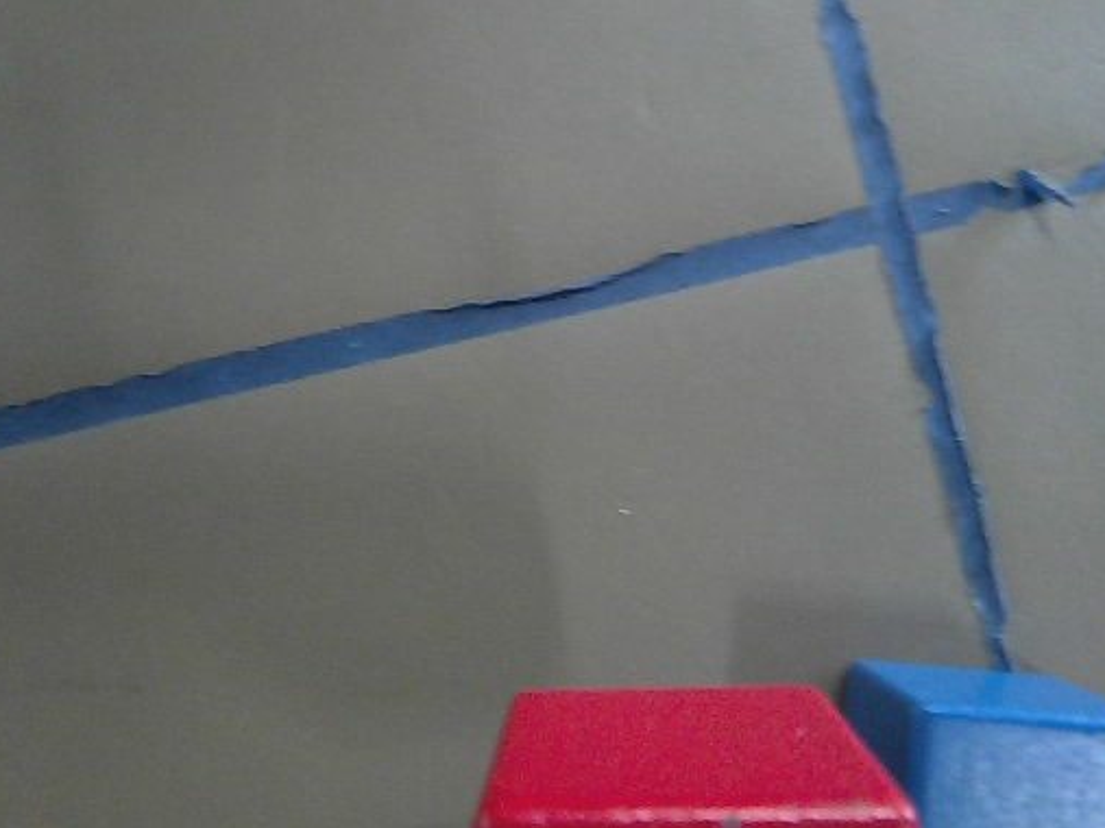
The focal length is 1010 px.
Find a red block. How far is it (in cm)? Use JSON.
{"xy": [609, 778], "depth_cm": 12.9}
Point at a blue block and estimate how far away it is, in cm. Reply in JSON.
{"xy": [1025, 770], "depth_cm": 18.7}
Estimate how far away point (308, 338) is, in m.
0.24
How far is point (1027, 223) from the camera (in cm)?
25.6
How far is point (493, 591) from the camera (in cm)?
23.9
